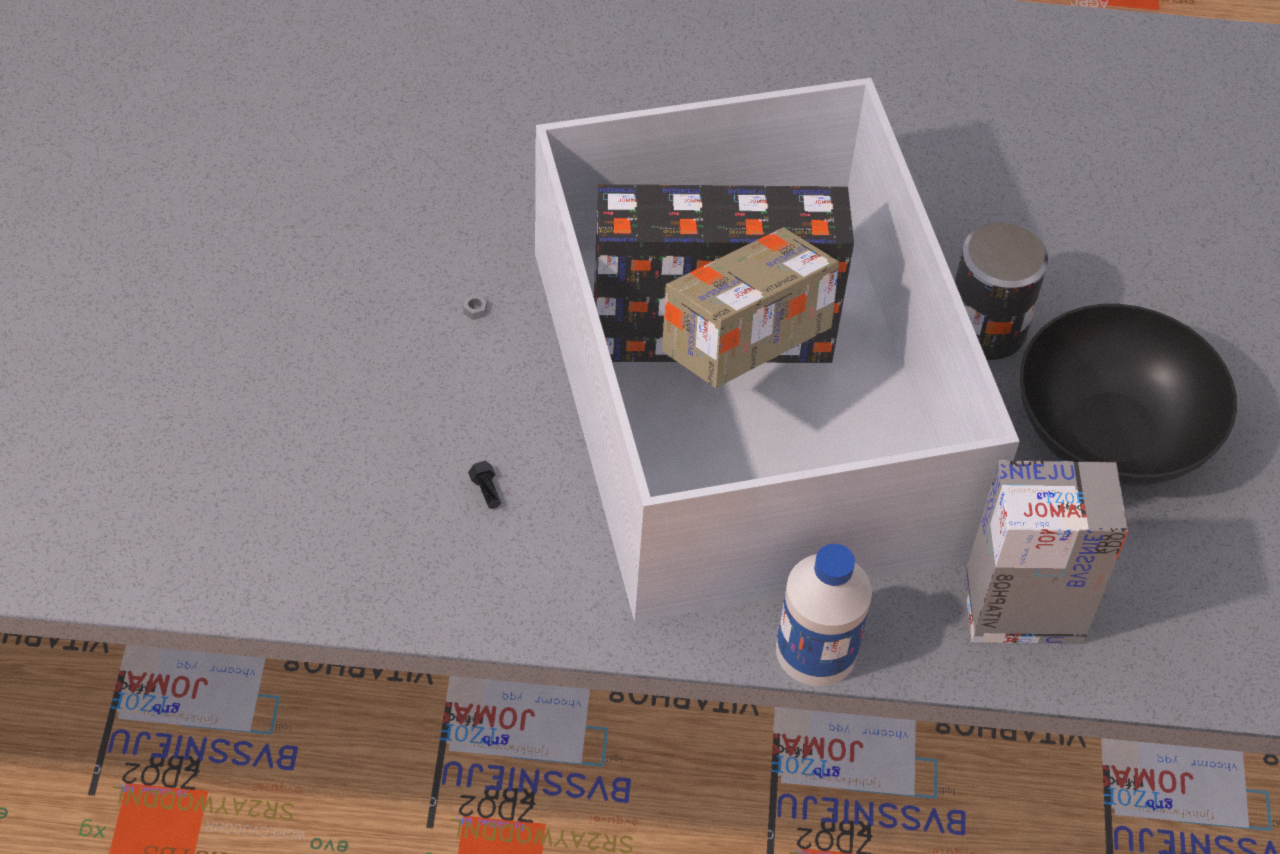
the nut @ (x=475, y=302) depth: 2.00 metres
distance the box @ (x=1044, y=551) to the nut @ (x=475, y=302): 0.58 metres
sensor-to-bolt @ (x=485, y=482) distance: 1.87 metres
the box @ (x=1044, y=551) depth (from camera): 1.70 metres
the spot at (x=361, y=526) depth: 1.86 metres
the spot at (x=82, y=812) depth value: 2.43 metres
